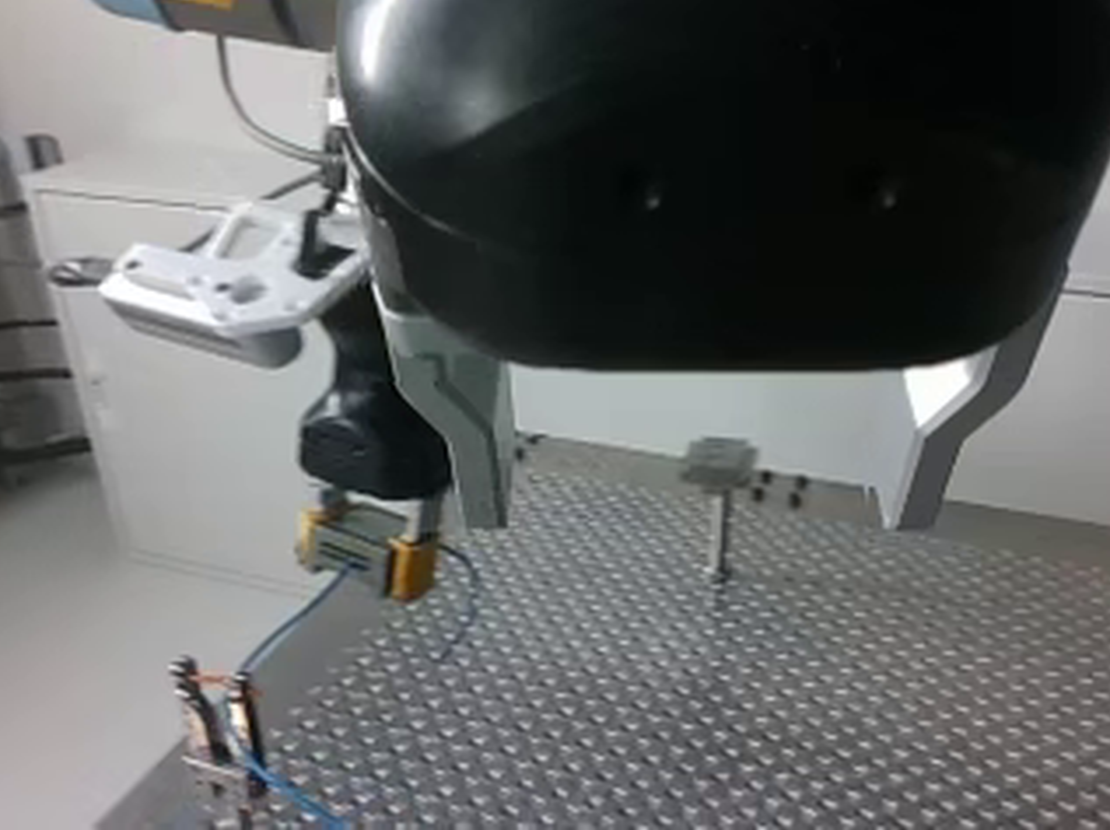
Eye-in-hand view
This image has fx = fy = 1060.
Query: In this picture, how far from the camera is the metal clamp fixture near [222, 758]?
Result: The metal clamp fixture near [222, 758] sits about 44.0 centimeters away.
